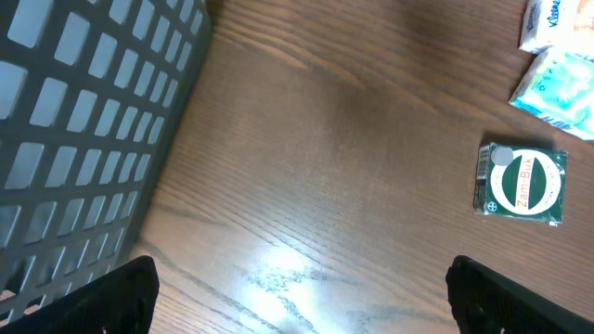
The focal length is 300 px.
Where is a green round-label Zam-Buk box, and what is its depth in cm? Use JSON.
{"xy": [521, 172], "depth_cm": 25.6}
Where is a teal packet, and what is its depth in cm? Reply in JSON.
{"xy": [553, 94], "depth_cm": 25.3}
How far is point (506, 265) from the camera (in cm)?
27.7
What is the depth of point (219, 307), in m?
0.309
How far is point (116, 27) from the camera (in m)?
0.182
